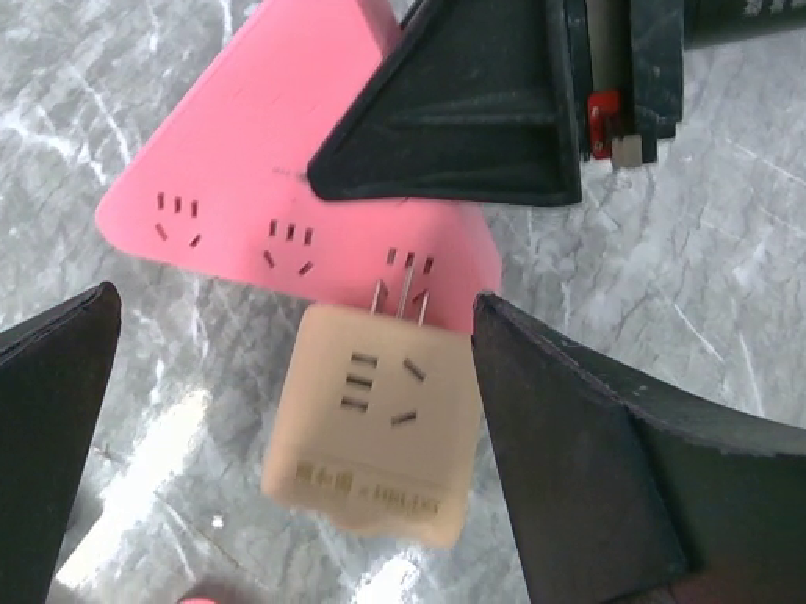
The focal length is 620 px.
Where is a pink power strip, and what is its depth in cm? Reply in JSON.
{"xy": [215, 197], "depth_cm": 21.3}
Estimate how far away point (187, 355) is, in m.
0.26
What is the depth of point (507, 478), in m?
0.12
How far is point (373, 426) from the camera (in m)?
0.17
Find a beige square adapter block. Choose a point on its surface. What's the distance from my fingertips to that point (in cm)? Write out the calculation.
Where the fingertips would meet: at (294, 305), depth ≈ 14.9 cm
Beige square adapter block: at (377, 420), depth ≈ 17.0 cm
Ahead = object depth - fingertip depth = 17.0 - 14.9 = 2.1 cm
Right of the fingertips ≈ 2.2 cm
Down from the fingertips ≈ 3.4 cm
Straight-line distance = √(ahead² + right² + down²) = √(2.1² + 2.2² + 3.4²) = 4.6 cm
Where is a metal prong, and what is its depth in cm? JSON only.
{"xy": [381, 287], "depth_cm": 21.4}
